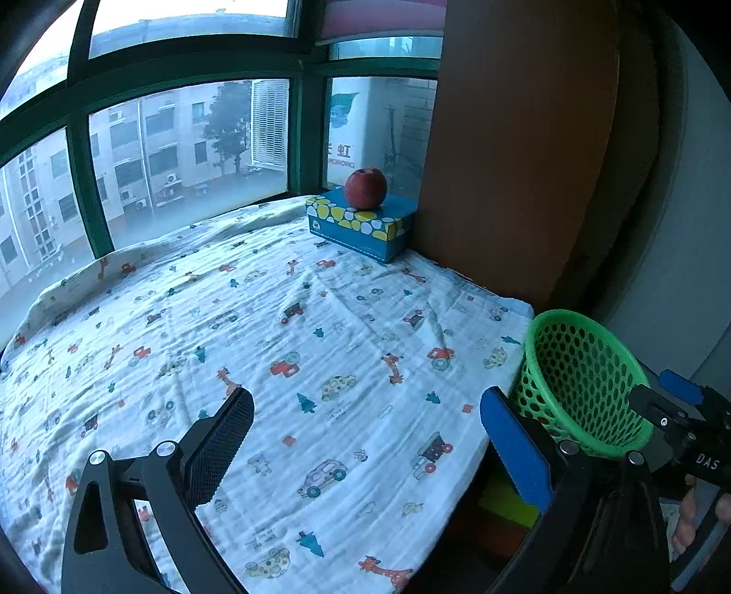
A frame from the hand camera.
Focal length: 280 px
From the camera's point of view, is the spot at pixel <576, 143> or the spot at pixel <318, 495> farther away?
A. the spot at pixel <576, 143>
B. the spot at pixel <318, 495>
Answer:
A
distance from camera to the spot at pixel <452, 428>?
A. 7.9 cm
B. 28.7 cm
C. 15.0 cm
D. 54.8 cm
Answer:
B
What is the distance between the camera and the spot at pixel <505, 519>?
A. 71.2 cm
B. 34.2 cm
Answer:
B
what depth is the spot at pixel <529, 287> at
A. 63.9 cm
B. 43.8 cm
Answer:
B
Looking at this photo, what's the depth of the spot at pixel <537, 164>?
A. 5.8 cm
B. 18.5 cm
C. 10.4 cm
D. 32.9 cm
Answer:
D
